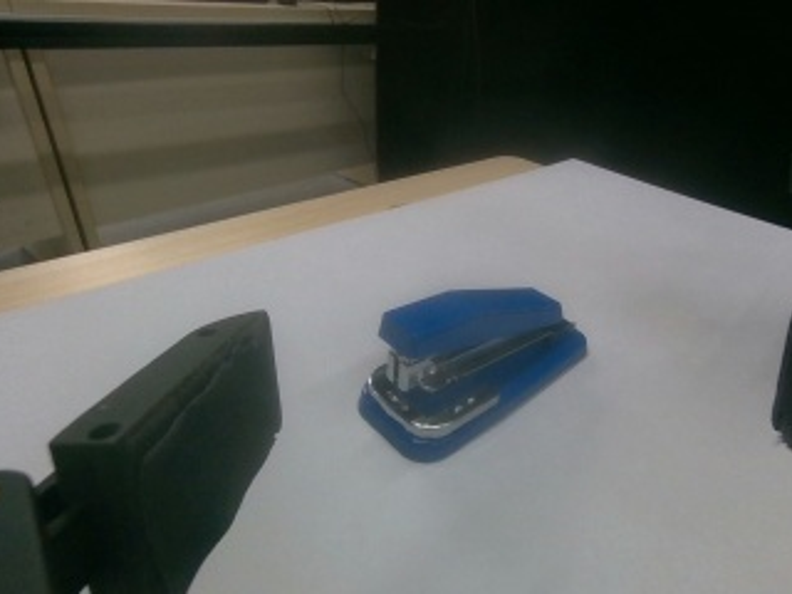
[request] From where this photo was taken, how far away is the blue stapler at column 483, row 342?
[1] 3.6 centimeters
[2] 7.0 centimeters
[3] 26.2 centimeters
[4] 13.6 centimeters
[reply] [3] 26.2 centimeters
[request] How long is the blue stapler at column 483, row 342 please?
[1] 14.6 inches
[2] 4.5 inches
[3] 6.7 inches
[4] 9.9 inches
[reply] [2] 4.5 inches
